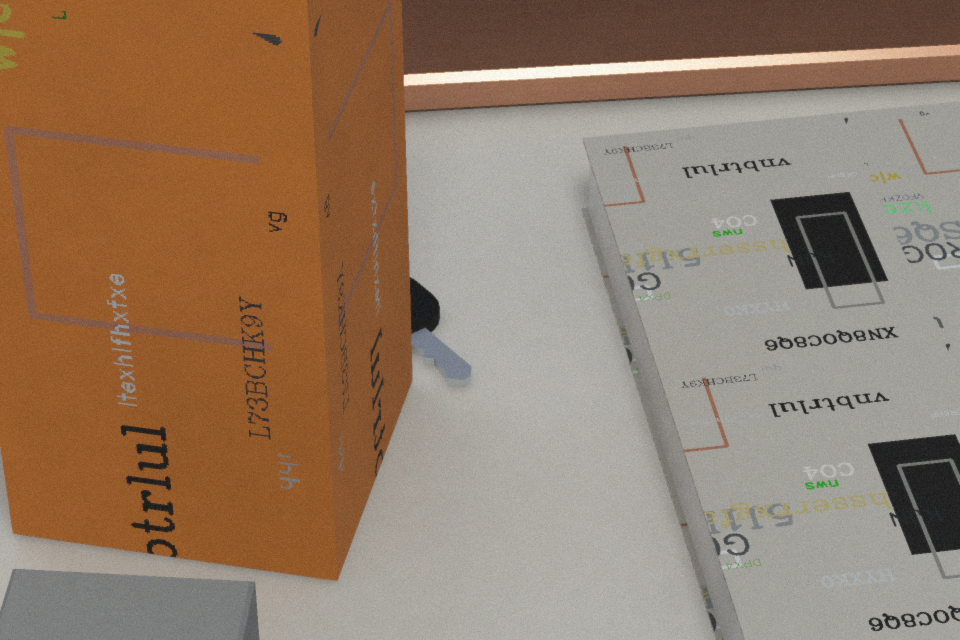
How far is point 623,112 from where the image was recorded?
0.797 meters

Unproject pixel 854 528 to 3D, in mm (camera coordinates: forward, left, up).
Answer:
(632, -79, -44)

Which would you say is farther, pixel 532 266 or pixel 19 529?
pixel 532 266

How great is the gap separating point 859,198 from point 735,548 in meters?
0.131

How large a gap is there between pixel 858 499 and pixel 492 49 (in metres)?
0.210

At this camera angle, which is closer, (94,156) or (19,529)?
(94,156)

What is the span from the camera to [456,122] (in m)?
0.794

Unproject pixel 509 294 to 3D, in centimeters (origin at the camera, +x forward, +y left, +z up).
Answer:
(73.5, -0.7, 0.6)

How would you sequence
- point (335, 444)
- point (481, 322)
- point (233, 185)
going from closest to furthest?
point (233, 185), point (335, 444), point (481, 322)

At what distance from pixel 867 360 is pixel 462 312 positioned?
0.107 m

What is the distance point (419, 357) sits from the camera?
0.715 m

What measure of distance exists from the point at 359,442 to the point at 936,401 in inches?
5.08

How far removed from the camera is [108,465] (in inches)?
25.45

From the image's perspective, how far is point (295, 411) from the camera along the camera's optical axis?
62.5cm

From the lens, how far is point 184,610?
1.895 ft

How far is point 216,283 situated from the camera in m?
0.608

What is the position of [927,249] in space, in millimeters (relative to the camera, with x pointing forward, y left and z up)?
(710, -107, 17)

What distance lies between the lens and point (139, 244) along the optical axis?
1.989 ft

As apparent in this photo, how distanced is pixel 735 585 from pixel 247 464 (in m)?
0.107

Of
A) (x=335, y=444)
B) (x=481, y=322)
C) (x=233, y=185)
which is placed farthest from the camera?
(x=481, y=322)

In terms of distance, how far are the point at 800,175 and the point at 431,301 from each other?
96 millimetres

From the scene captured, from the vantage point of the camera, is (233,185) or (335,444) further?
(335,444)

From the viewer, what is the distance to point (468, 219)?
2.491 feet
